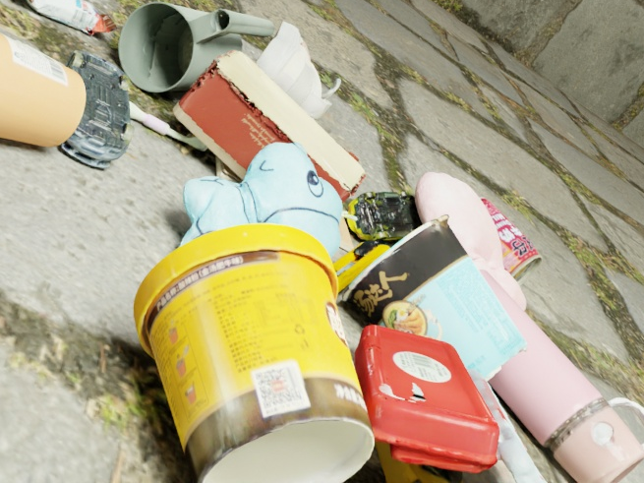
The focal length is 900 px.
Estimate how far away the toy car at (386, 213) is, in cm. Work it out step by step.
Edge pixels: (344, 216), (418, 216)
True size across the line of sight ≈ 7.4 cm
Size in pixels = 418 - 344 = 74 px
Depth = focal length × true size / size in pixels = 900 × 7.4 / 74 = 90.0 cm
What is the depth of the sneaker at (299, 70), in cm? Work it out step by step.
Edge pixels: (266, 45), (330, 105)
True size across the line of sight ≈ 9.3 cm
Size in pixels = √((330 - 266)² + (105 - 45)²) = 88 px
Depth = focal length × true size / size in pixels = 900 × 9.3 / 88 = 95.1 cm
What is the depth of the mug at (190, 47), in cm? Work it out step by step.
Edge pixels: (126, 19), (272, 35)
True size across the line of sight ≈ 14.1 cm
Size in pixels = √((272 - 126)² + (35 - 19)²) = 147 px
Depth = focal length × true size / size in pixels = 900 × 14.1 / 147 = 86.3 cm
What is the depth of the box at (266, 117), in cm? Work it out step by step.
Edge pixels: (205, 70), (344, 201)
True size across the line of sight ≈ 16.9 cm
Size in pixels = √((344 - 205)² + (201 - 70)²) = 191 px
Depth = focal length × true size / size in pixels = 900 × 16.9 / 191 = 79.6 cm
